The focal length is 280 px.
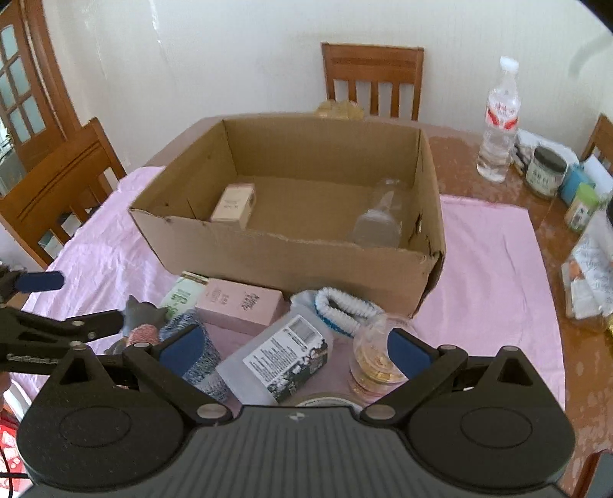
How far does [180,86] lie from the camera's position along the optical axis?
1117 millimetres

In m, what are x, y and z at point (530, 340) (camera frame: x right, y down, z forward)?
(0.245, 0.083, 0.216)

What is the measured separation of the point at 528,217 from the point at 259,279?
40.7cm

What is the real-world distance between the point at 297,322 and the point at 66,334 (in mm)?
158

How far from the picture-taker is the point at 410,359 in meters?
0.10

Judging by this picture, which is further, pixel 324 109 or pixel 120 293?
pixel 324 109

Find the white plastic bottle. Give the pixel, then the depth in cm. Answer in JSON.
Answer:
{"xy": [284, 354], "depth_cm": 18.7}

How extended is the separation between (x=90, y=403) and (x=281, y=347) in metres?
0.15

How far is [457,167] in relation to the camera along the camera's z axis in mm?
424

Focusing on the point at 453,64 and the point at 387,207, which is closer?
the point at 387,207

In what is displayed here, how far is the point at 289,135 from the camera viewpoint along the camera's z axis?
363 mm

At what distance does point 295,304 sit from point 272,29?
114.0 centimetres

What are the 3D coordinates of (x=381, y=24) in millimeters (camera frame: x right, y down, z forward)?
(309, -869, 736)

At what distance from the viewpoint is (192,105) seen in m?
1.20

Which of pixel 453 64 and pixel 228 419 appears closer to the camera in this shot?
pixel 228 419

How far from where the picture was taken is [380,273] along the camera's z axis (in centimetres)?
20.0

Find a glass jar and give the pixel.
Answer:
[376, 364]

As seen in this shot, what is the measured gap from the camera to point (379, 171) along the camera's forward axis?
0.36m

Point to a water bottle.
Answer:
(498, 126)

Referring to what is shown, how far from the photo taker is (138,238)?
371 millimetres
